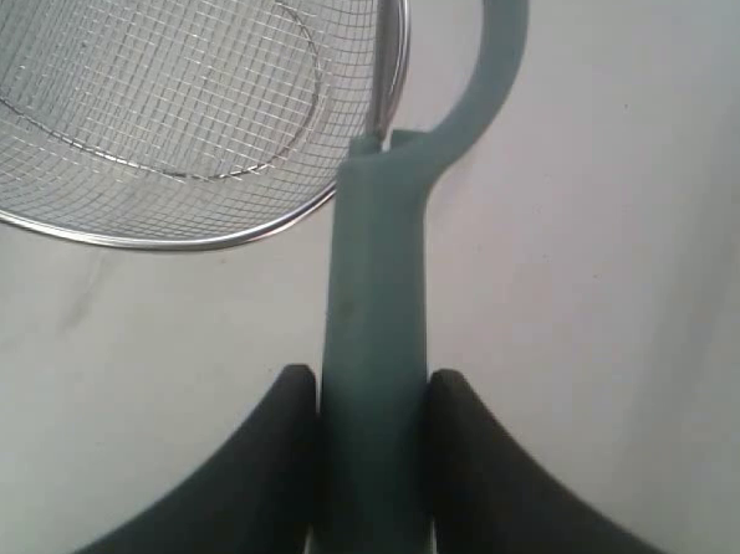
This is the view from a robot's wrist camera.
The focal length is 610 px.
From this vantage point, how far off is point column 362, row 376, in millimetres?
About 105 mm

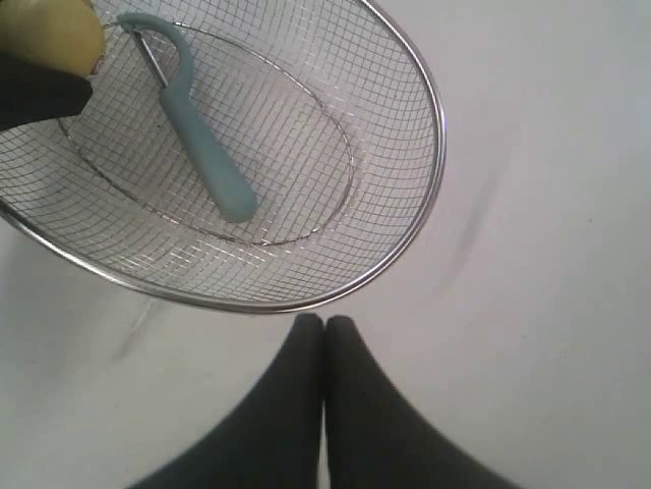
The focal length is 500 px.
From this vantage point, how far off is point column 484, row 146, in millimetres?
About 336 mm

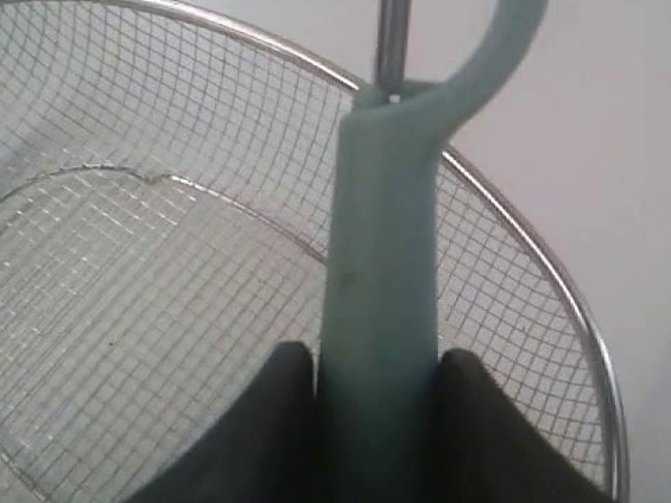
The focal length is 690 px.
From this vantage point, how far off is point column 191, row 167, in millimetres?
About 301 mm

